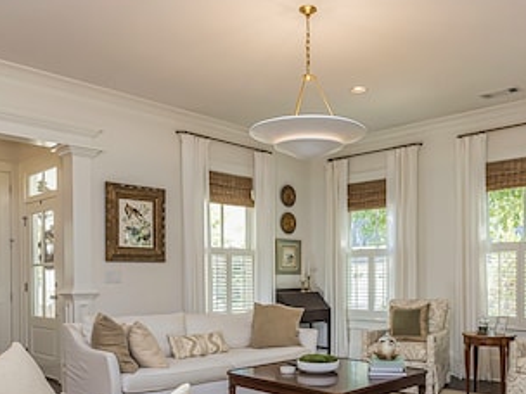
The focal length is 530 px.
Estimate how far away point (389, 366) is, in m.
3.902
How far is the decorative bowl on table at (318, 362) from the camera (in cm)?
389.8
